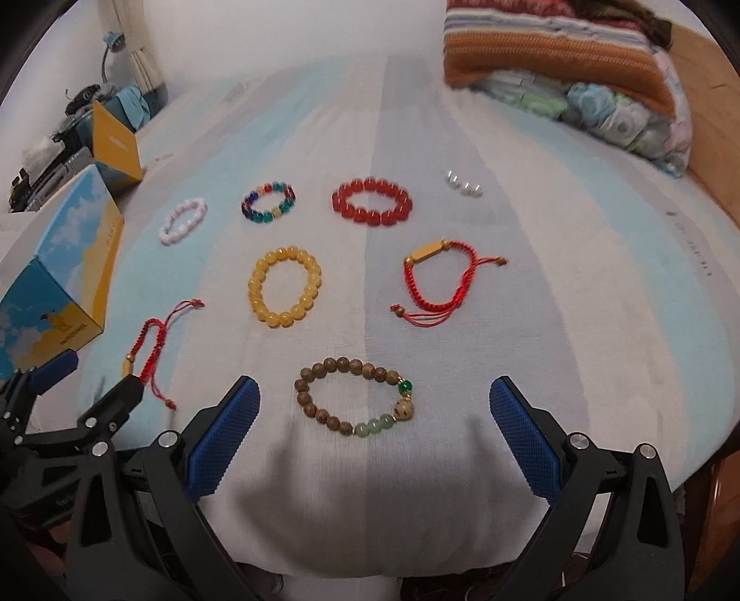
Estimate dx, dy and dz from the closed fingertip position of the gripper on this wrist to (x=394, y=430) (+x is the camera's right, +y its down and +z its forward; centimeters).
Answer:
(0.8, 3.7, 2.0)

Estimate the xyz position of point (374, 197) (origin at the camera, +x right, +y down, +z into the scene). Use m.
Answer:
(-0.003, -0.104, 0.274)

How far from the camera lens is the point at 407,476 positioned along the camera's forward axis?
0.439 feet

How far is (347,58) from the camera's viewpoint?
2.676ft

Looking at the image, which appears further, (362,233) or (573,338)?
(362,233)

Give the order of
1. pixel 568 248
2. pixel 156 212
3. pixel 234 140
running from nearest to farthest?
pixel 568 248 < pixel 156 212 < pixel 234 140

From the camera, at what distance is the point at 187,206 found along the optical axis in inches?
11.32

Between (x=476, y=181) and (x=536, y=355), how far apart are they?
0.700ft

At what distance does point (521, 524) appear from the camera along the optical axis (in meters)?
0.109

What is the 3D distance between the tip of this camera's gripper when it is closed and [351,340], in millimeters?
58

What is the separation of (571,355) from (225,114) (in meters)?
0.930

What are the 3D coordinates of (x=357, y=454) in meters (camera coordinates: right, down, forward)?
(-0.011, 0.085, 0.142)

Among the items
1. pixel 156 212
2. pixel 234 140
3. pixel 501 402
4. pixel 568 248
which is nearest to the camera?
pixel 501 402

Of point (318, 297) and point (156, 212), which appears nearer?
point (318, 297)

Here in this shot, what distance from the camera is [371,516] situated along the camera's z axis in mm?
121

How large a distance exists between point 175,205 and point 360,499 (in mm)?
399

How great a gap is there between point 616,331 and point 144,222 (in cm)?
55.4

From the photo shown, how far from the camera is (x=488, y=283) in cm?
20.6

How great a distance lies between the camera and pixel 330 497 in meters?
0.128

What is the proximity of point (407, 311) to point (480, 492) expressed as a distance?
127mm

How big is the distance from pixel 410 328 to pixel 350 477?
10.1 centimetres

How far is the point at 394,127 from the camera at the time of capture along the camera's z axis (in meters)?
0.416

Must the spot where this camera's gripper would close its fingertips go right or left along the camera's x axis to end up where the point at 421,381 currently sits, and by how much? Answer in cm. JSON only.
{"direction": "right", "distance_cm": 2.5}

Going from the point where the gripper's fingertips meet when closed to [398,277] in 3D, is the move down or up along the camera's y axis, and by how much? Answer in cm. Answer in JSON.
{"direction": "up", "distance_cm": 5.4}

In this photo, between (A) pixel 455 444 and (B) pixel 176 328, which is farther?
(B) pixel 176 328

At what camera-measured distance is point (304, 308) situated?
7.75 inches

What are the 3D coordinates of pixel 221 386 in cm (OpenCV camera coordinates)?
(-10.5, 5.8, 16.5)
